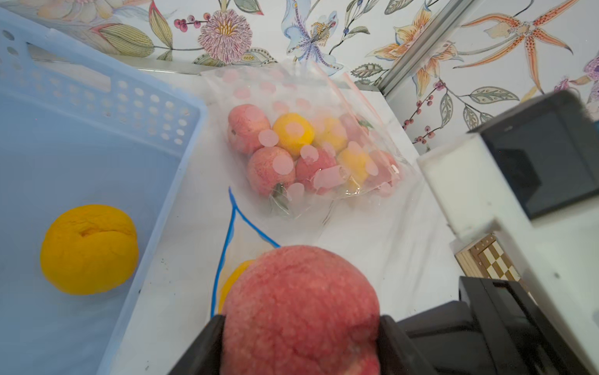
the point at (x=251, y=163) depth value: 0.323 m
the point at (x=35, y=44) distance to camera: 0.230 m
the point at (x=243, y=365) distance to camera: 0.074 m
